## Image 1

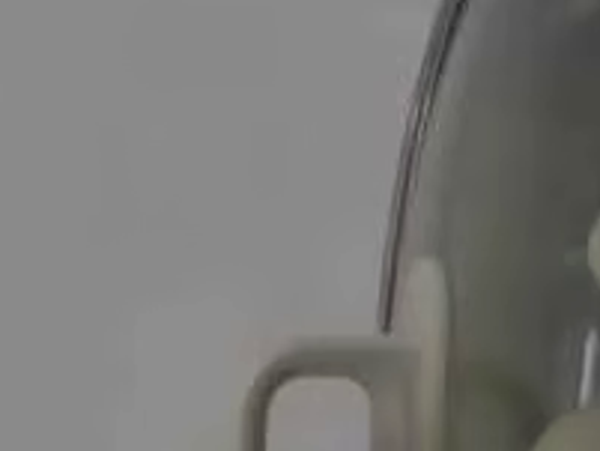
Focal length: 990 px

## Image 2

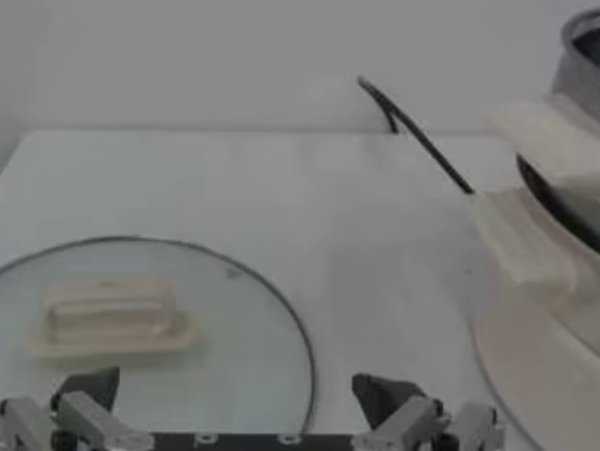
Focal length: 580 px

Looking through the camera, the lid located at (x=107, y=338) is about 35.9 centimeters away.
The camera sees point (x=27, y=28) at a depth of 59.0 centimeters.
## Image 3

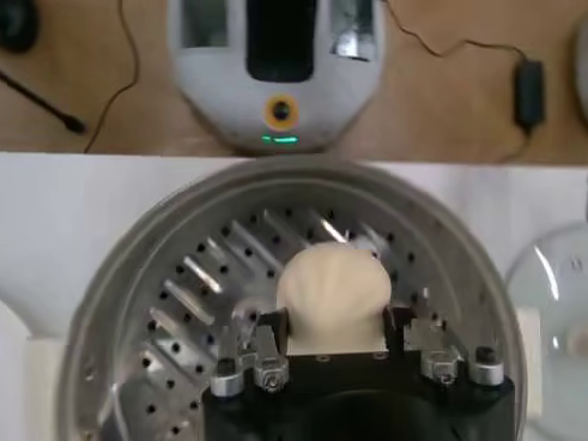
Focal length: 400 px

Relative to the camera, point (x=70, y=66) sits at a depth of 118.5 centimeters.
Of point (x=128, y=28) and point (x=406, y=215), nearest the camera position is point (x=406, y=215).
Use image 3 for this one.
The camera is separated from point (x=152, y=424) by 30.5 centimeters.
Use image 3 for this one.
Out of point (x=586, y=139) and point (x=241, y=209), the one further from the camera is point (x=586, y=139).
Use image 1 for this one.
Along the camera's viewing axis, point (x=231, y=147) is 60.5 centimeters out.
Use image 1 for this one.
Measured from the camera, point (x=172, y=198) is 59.0 centimeters away.
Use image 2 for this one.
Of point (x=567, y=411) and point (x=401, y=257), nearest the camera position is point (x=567, y=411).
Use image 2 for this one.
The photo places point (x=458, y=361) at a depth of 44.0 centimeters.
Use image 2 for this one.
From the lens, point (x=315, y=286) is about 48.8 centimeters away.
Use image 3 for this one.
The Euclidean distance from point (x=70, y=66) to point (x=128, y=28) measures 20.3 centimeters.
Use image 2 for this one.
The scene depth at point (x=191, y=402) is 36.6 centimeters.
